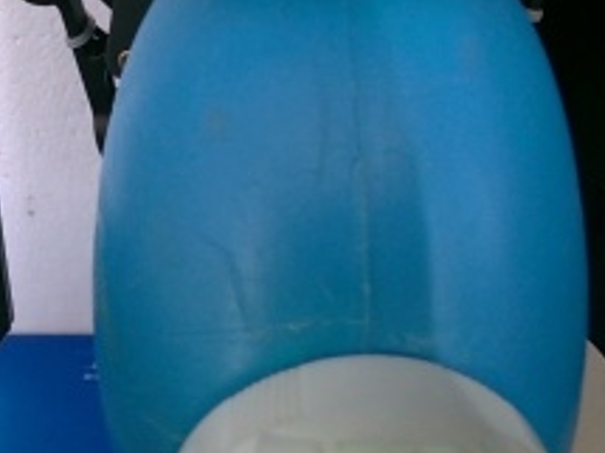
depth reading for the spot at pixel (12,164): 25.7 cm
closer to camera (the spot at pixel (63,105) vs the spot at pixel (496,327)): The spot at pixel (496,327)
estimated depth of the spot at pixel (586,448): 36.2 cm
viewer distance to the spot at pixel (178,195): 6.1 cm
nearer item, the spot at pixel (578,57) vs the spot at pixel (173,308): The spot at pixel (173,308)
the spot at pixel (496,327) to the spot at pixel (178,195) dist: 3.5 cm
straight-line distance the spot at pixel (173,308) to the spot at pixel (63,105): 21.8 cm
